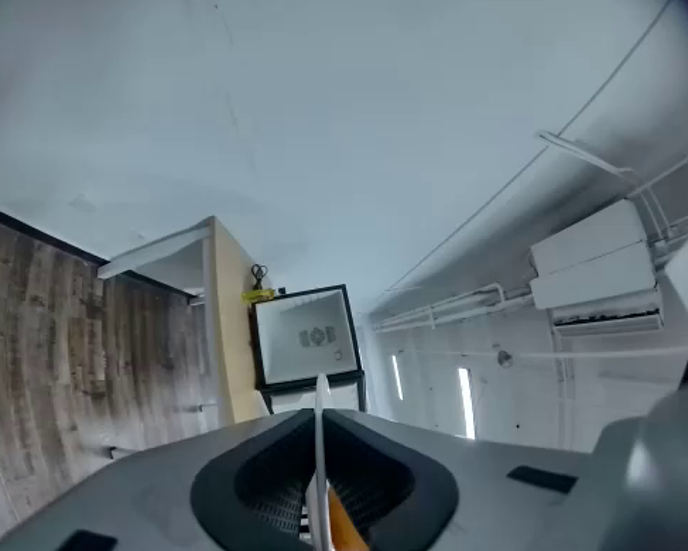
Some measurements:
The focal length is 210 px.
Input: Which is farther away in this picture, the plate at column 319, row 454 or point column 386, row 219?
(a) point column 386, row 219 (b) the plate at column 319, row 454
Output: a
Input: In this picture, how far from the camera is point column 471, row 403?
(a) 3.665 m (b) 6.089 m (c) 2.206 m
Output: c
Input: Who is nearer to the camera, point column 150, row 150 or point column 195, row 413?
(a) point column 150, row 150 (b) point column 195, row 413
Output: a
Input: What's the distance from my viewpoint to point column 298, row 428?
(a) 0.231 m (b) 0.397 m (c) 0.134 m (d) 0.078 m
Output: d
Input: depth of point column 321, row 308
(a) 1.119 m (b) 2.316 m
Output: a
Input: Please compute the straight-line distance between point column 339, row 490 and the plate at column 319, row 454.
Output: 0.021 m
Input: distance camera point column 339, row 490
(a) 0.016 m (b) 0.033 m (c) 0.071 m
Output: c
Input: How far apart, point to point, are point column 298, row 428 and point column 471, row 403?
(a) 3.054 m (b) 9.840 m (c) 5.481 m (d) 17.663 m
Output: a
